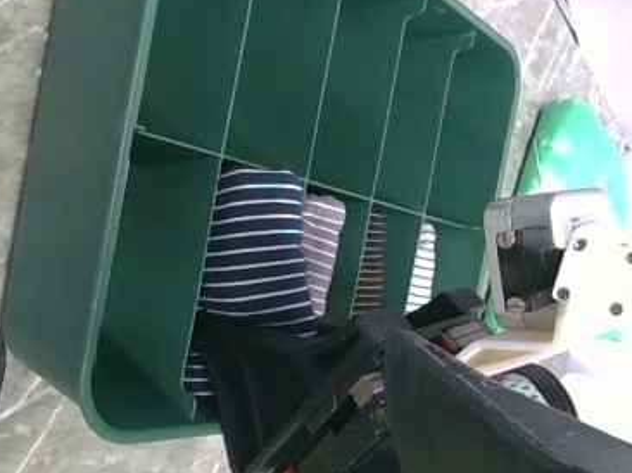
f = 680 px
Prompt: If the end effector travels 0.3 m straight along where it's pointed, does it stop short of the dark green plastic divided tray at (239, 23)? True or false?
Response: false

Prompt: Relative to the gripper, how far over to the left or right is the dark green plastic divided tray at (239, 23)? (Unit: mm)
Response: right by 12 mm

